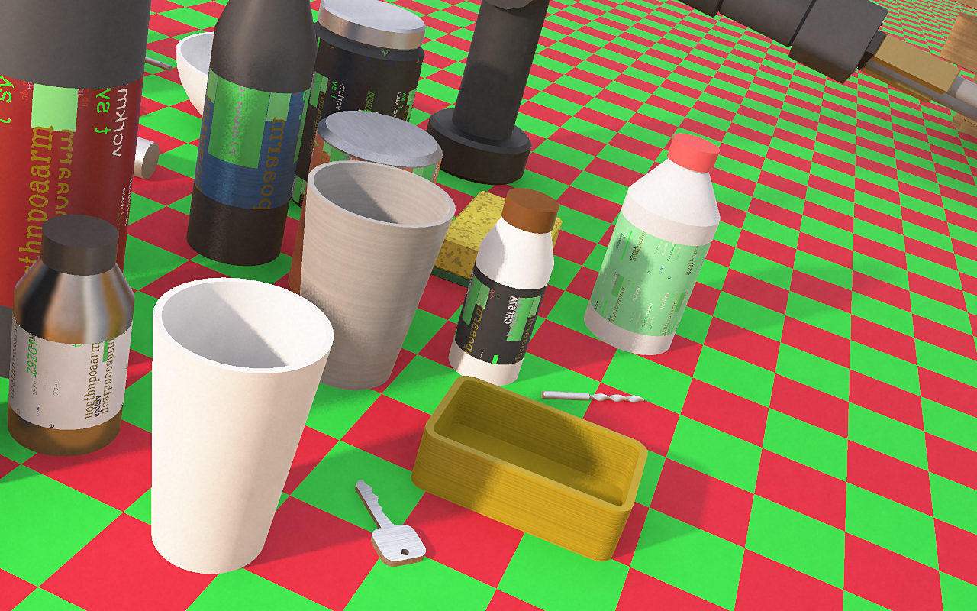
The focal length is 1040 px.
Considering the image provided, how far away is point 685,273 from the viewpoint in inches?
25.95

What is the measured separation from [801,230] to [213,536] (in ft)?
2.375

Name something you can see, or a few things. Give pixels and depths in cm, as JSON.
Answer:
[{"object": "key", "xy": [390, 535], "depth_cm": 46.5}]

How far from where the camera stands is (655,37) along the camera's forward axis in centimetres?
160.4

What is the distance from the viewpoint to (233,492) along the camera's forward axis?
0.398 m

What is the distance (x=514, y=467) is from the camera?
486 mm

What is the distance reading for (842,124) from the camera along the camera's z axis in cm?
141.8

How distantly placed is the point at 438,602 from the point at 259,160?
29.9 centimetres

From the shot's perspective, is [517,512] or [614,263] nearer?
[517,512]

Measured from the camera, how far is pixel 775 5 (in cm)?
73.5

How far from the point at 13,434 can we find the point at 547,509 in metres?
0.244

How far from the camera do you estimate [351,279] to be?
52.1cm

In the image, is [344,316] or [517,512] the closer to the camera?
[517,512]

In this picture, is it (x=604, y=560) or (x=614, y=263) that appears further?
(x=614, y=263)

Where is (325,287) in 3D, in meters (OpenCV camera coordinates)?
(-0.083, -0.009, 0.530)

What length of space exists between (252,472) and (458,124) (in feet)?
1.749

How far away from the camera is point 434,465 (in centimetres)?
49.6

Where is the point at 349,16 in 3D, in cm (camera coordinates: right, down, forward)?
(-9.1, -18.9, 67.6)
